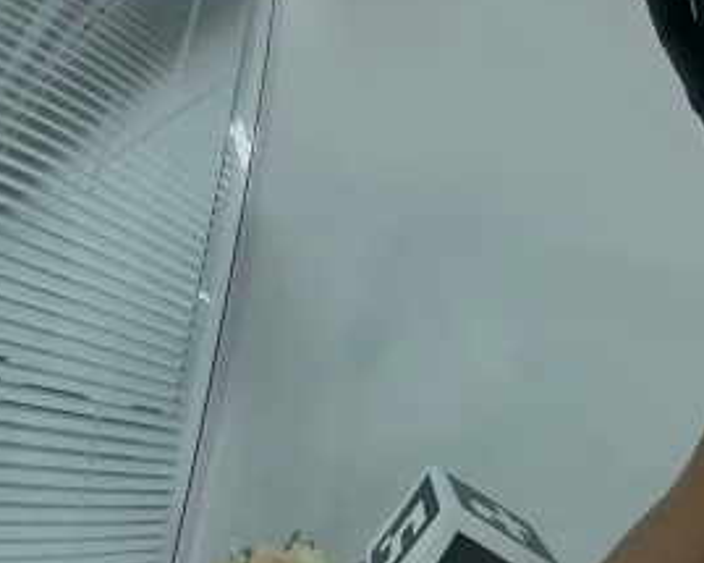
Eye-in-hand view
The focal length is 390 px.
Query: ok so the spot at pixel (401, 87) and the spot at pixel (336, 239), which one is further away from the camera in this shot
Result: the spot at pixel (401, 87)
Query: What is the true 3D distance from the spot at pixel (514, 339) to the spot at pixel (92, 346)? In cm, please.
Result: 62.7 cm
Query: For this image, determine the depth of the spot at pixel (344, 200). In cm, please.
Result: 78.9 cm
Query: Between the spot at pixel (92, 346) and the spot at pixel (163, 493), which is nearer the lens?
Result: the spot at pixel (92, 346)
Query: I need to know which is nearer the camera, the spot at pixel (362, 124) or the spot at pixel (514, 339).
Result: the spot at pixel (514, 339)
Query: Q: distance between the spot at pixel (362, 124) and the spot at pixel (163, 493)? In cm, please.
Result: 78.0 cm
